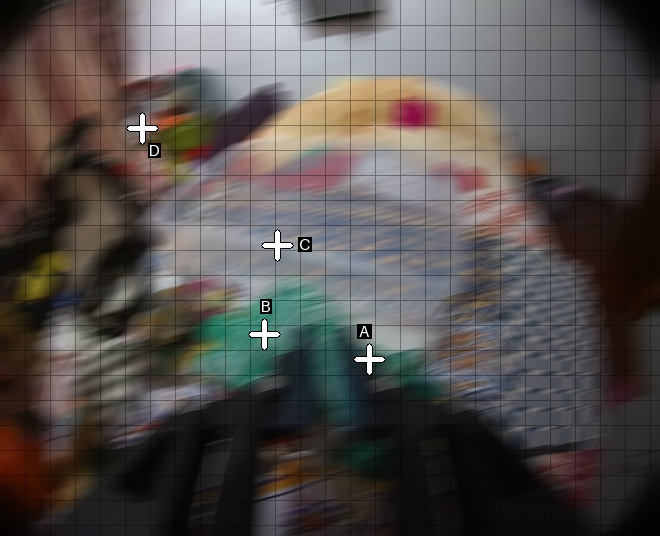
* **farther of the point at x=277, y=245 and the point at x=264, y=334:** the point at x=277, y=245
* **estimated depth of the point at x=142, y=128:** 1.284 meters
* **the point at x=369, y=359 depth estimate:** 0.090 meters
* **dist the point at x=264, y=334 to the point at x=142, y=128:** 2.049 meters
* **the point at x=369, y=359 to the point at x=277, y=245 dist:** 0.085 meters
